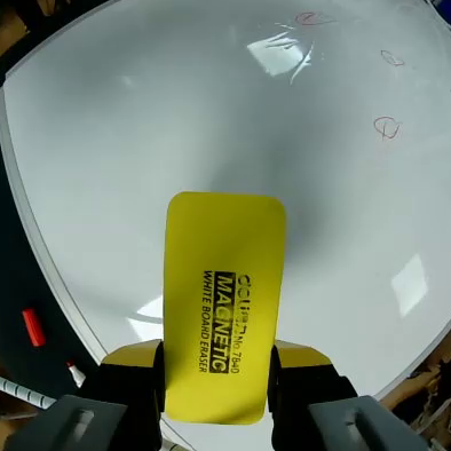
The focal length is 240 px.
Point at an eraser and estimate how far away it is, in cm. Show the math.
Position in the image: (222, 302)
Edges: (162, 306), (278, 311)
Apparent size = sqrt((278 - 162)^2 + (311 - 306)^2) = 116 px
Actual size: about 4.4 cm
Distance = focal length * actual size / apparent size = 240 * 4.4 / 116 = 9.1 cm
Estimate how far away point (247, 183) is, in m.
0.178
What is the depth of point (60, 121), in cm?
17.2
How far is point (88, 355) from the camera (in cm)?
18.3
